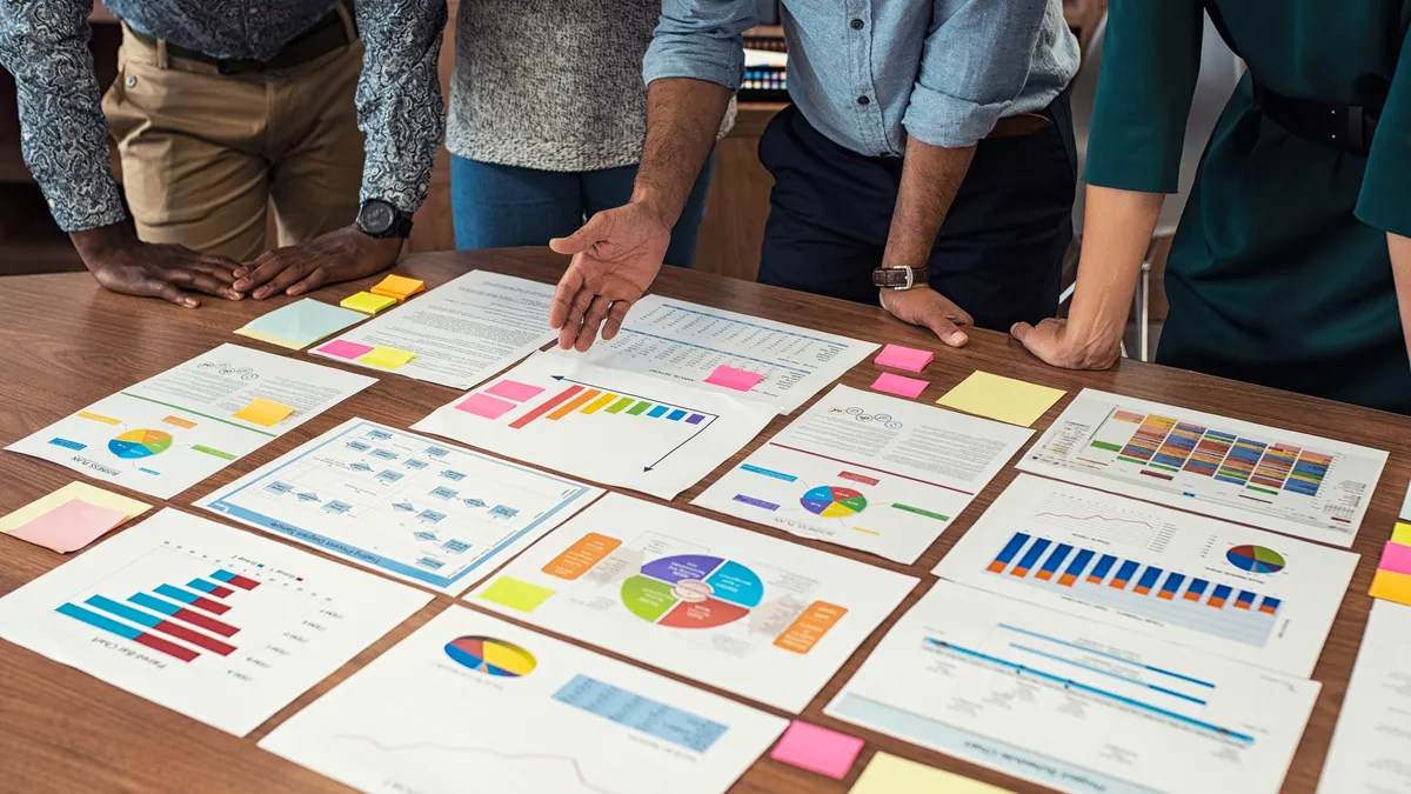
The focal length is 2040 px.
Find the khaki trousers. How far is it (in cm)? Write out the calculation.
Position in the image: (235, 147)
Opposite edges: (114, 135), (360, 161)
Size in the image = √((360 − 114)² + (161 − 135)²) = 247 px
Actual size ≈ 32.0 cm
Distance from the camera = focal length × actual size ÷ size in the image = 2040 × 32.0 ÷ 247 = 264.3 cm
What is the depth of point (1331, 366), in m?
2.14
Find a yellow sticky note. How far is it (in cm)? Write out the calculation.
Position in the image: (1001, 399)
Opposite edges: (937, 400), (1061, 398)
Size in the image = √((1061 − 937)² + (400 − 398)²) = 124 px
Actual size ≈ 12.5 cm
Distance from the camera = focal length × actual size ÷ size in the image = 2040 × 12.5 ÷ 124 = 205.6 cm
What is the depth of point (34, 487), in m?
1.88
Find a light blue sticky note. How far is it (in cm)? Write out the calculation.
Position in the image: (301, 324)
Opposite edges: (235, 332), (366, 315)
Size in the image = √((366 − 235)² + (332 − 315)²) = 132 px
Actual size ≈ 14.3 cm
Distance from the camera = focal length × actual size ÷ size in the image = 2040 × 14.3 ÷ 132 = 221.0 cm
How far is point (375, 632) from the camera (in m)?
1.68
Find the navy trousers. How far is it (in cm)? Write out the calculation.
Position in the image: (968, 241)
Opposite edges: (770, 211), (1070, 227)
Size in the image = √((1070 − 770)² + (227 − 211)²) = 300 px
Actual size ≈ 36.1 cm
Distance from the camera = focal length × actual size ÷ size in the image = 2040 × 36.1 ÷ 300 = 245.5 cm
